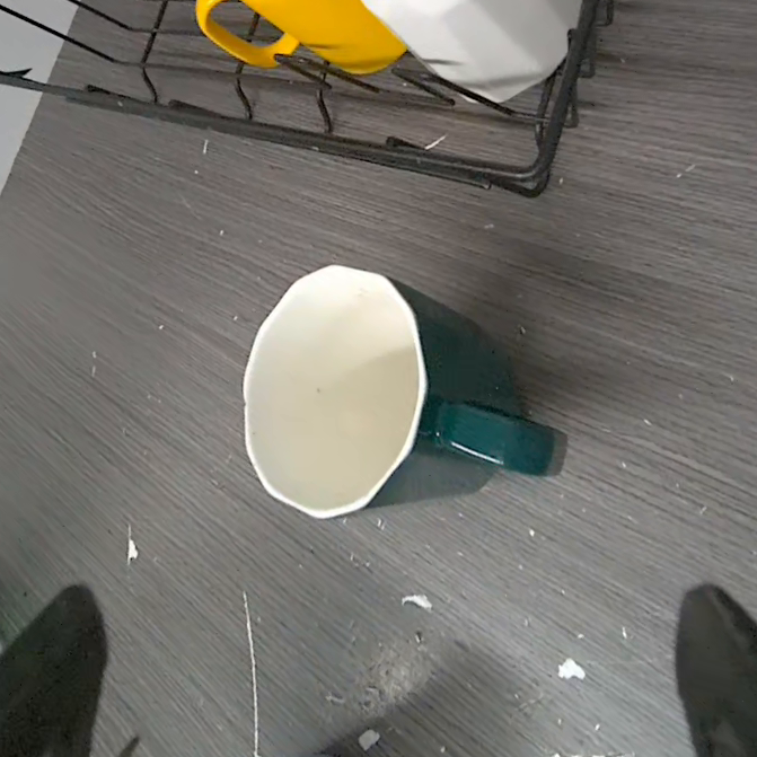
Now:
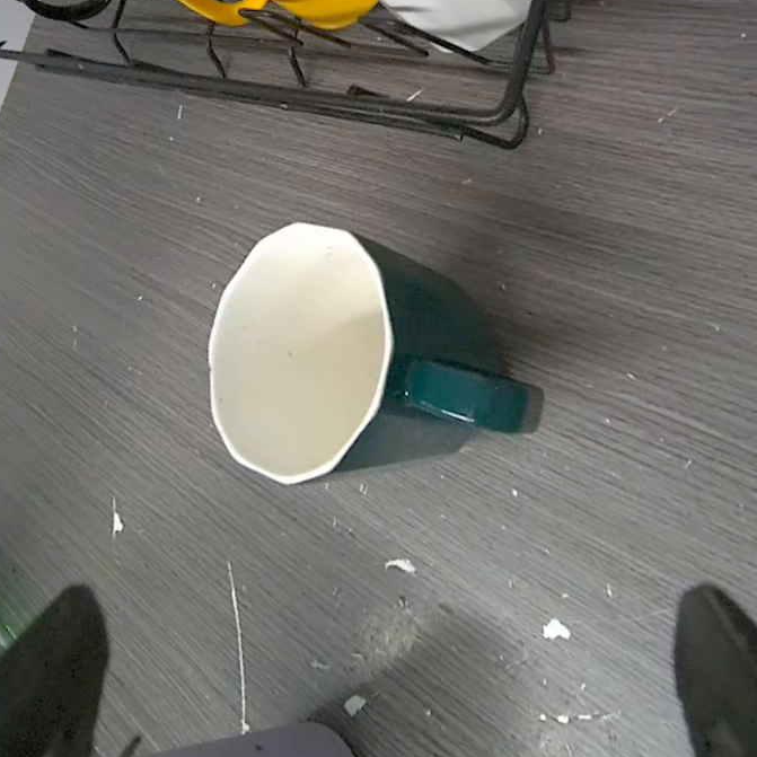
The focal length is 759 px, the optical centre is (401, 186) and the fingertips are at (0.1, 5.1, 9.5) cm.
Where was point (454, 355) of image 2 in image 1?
[480, 398]
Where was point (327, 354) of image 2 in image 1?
[357, 392]
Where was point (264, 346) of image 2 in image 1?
[296, 382]
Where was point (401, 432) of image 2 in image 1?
[423, 470]
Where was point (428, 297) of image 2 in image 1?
[455, 340]
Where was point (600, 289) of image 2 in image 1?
[618, 336]
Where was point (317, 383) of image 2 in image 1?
[348, 420]
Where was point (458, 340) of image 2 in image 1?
[484, 382]
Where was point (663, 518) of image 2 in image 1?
[678, 562]
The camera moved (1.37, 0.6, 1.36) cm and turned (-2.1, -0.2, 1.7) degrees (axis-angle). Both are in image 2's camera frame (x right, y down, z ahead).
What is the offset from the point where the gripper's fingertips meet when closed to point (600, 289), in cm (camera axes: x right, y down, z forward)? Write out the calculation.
In image 1: (618, 336)
Lens distortion: small
With the camera's turn undone = (618, 336) rotated by (2.1, 0.2, -1.7) degrees = (623, 301)
Disparity in x = 623 - 600 = 23 px
Pixels from centre = 623 - 401 = 222 px
Depth = (focal length * move right - pixels from centre * move ahead) / disparity = (759 * 1.37 - 222 * 1.36) / 23 = (1039.83 - 301.92) / 23 = 737.91 / 23 = 32.1 cm
Right of the camera ≈ 8.4 cm
Down from the camera ≈ 4.0 cm
Offset = (right, down, depth) - fingertips = (8.4, 4.0, 32.1) - (0.1, 5.1, 9.5) = (8.3, -1.1, 22.6) cm
Between the fingers? no
